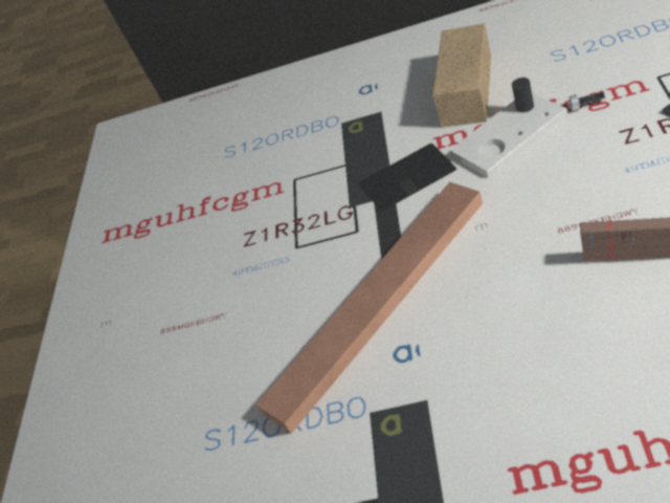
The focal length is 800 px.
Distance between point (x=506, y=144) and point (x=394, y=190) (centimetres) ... 12
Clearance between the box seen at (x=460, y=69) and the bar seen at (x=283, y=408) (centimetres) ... 10
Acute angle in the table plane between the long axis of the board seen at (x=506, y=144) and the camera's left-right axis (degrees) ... 36
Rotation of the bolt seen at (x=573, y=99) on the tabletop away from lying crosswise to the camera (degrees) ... 1
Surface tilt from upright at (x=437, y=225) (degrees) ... 90
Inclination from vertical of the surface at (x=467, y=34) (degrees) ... 90
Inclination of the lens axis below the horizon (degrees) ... 44
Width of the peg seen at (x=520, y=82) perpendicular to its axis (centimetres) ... 2
